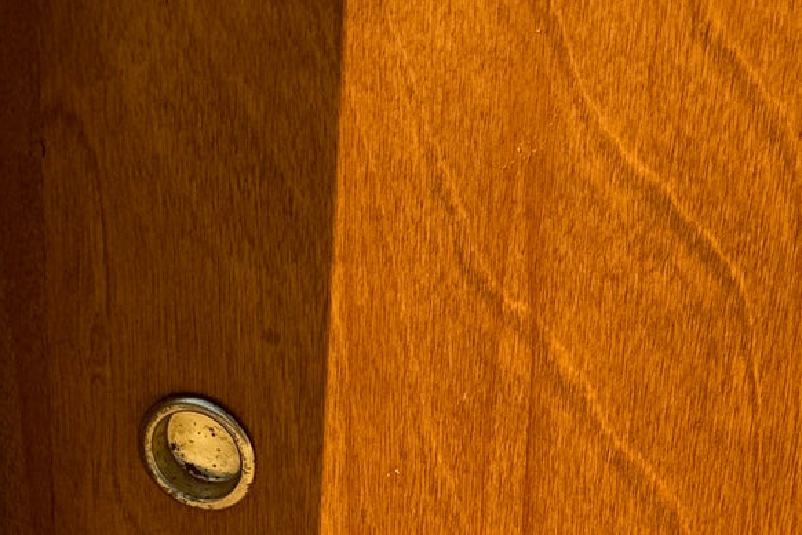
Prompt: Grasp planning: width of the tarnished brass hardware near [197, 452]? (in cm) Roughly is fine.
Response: ~2 cm

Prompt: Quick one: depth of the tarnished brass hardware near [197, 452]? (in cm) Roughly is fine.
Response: ~45 cm

